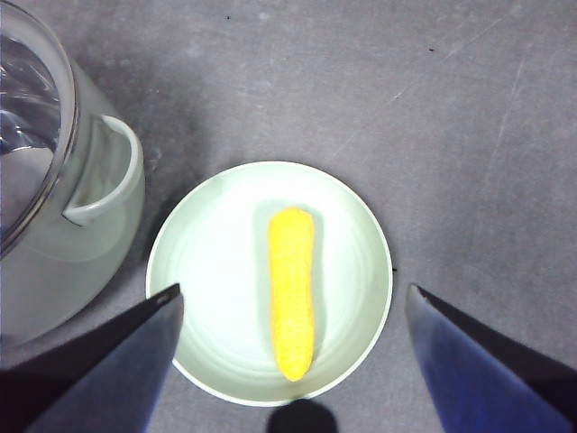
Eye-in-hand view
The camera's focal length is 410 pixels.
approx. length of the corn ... 0.14 metres
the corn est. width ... 0.03 metres
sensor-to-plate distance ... 0.36 metres
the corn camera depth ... 0.32 metres
